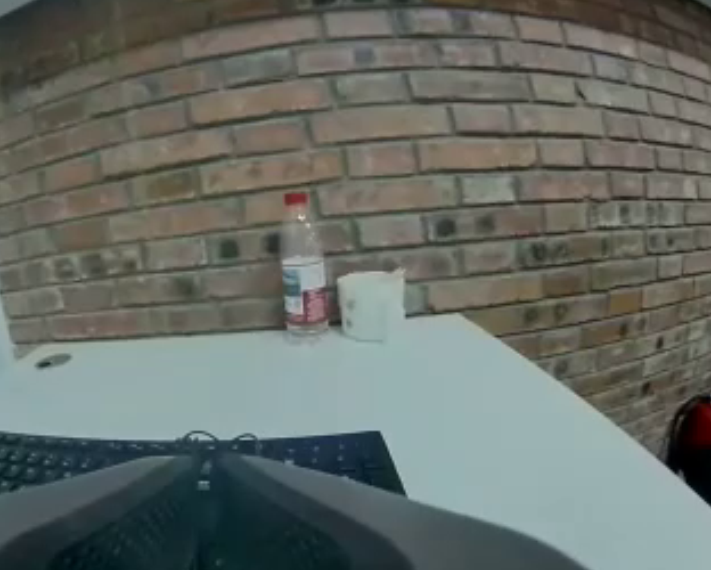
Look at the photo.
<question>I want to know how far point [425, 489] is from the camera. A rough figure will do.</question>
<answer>Roughly 25 centimeters.</answer>
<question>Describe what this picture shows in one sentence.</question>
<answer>A white desk against a brick wall holds a plastic bottle, a white roll-shaped object and a black keyboard, with the gripper in the foreground.</answer>
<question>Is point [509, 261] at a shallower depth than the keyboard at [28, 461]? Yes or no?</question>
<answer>No.</answer>
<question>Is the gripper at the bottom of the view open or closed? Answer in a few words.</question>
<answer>Closed, or nearly so</answer>
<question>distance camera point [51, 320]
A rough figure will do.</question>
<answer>Roughly 48 centimeters.</answer>
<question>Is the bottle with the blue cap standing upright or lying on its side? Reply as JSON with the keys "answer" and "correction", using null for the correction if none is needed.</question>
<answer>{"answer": "standing upright", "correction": "The bottle's cap is red, not blue."}</answer>
